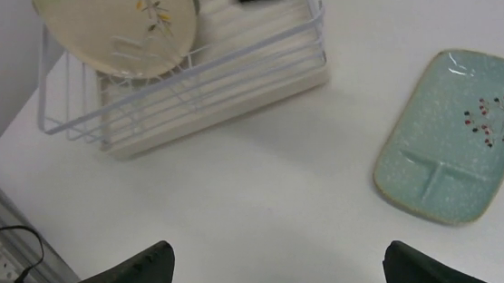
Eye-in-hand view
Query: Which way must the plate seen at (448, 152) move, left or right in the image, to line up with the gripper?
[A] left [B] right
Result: [A] left
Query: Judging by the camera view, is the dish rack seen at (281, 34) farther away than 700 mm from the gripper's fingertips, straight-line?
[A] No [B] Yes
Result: [A] No
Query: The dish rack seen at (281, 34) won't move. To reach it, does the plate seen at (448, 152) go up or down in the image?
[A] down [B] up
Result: [B] up
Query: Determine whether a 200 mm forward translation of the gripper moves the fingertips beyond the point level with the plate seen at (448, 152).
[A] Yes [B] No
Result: [B] No
